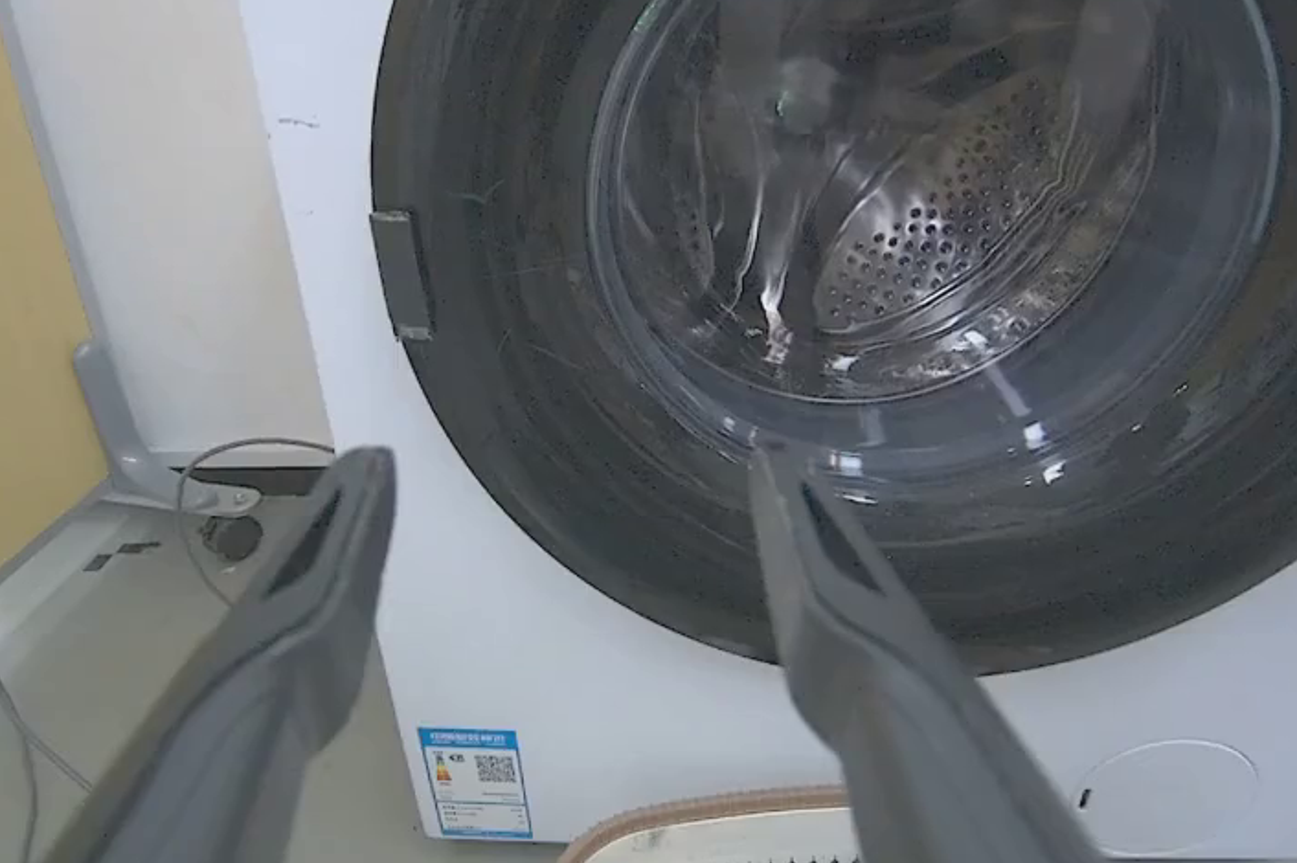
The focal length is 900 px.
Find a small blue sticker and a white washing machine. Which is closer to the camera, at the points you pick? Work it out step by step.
Small blue sticker: at (473, 761), depth ~ 62.0 cm
White washing machine: at (978, 133), depth ~ 45.0 cm
Depths: 45.0 < 62.0
Answer: white washing machine
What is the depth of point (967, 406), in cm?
49.8
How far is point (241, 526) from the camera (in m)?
1.093
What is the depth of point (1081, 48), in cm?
41.5
